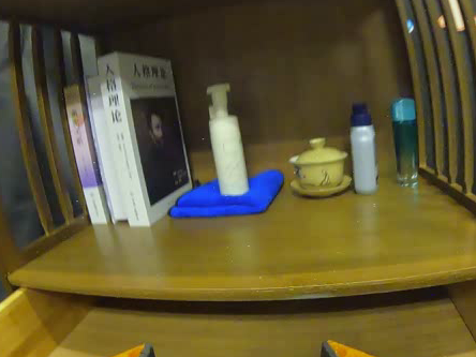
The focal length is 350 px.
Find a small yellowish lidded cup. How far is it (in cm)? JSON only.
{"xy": [320, 168], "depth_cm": 45.3}
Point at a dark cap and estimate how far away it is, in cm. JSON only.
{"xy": [360, 116], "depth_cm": 43.1}
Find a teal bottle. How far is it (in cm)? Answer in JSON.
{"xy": [403, 139], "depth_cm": 44.8}
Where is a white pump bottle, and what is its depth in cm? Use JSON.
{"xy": [227, 143], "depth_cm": 48.8}
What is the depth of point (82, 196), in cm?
49.9
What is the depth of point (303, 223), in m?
0.390
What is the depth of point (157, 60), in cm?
50.1
